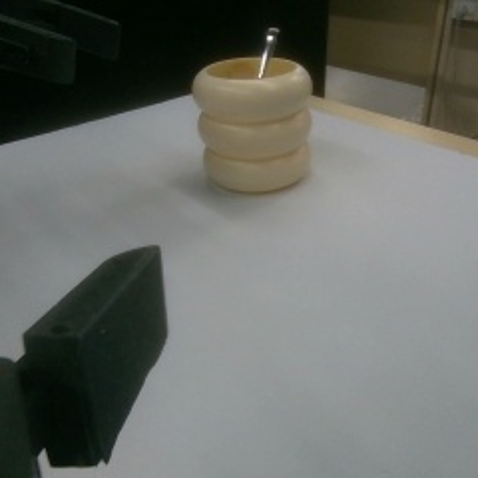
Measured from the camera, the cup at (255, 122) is 35.2 cm away.
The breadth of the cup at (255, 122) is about 9.7 cm.
